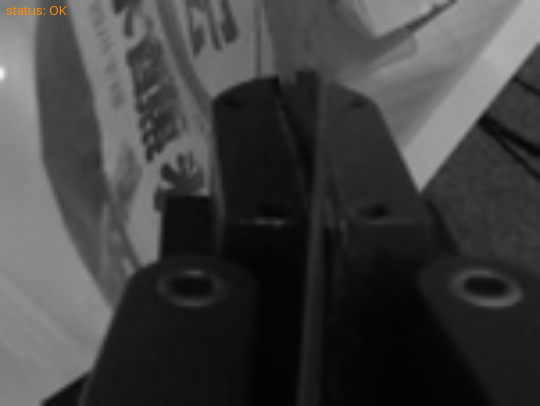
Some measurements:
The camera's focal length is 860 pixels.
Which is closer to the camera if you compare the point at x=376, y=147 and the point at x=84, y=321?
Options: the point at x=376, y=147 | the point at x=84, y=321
the point at x=376, y=147
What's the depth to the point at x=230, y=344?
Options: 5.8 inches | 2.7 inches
2.7 inches
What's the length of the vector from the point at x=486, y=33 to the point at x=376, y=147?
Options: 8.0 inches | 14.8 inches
8.0 inches
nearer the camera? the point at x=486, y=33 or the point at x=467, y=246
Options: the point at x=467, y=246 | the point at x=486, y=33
the point at x=486, y=33
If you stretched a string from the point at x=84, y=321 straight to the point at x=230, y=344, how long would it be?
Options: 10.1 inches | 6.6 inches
10.1 inches
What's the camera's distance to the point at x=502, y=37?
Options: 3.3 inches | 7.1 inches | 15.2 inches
15.2 inches
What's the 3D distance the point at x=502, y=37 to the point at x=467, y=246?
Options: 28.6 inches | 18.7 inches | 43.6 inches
28.6 inches
